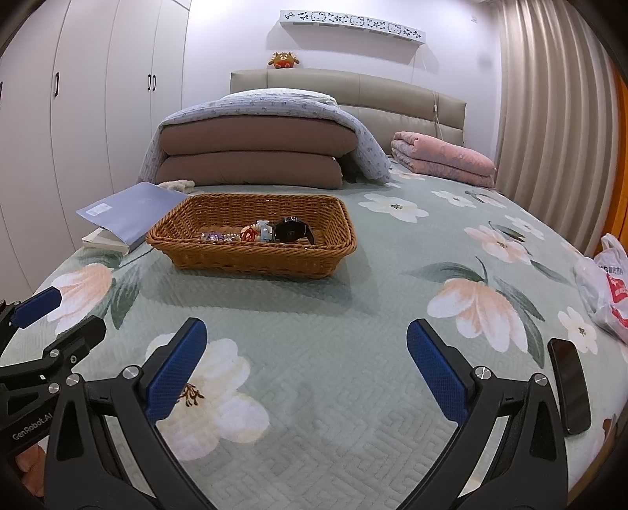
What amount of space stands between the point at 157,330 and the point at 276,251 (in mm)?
167

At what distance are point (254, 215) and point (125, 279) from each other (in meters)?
0.255

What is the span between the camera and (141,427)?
38 millimetres

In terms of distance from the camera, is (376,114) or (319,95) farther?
(376,114)

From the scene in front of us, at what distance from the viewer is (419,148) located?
1130mm

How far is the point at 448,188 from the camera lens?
0.958 meters

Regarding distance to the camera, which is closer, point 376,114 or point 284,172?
point 284,172

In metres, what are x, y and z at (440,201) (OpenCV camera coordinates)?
(0.469, -0.175, 0.740)

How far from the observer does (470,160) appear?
110.6 cm

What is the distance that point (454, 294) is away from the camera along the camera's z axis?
308 mm

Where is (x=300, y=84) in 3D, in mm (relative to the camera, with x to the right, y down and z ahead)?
(-37, -1205, 1452)

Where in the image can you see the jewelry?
[243, 235]

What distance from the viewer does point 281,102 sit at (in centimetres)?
62.4

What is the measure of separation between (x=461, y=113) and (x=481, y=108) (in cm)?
39.3

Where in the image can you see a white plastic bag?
[612, 283]

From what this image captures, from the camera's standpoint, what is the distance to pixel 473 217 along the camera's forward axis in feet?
2.065

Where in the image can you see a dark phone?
(569,385)

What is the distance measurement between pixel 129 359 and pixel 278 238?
0.857ft

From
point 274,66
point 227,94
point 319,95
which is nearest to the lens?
point 319,95

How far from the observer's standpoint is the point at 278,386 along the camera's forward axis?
0.191m

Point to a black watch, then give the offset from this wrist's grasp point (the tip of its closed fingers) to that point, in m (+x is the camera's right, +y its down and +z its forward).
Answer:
(293, 231), offset (-0.020, -0.066, 0.229)
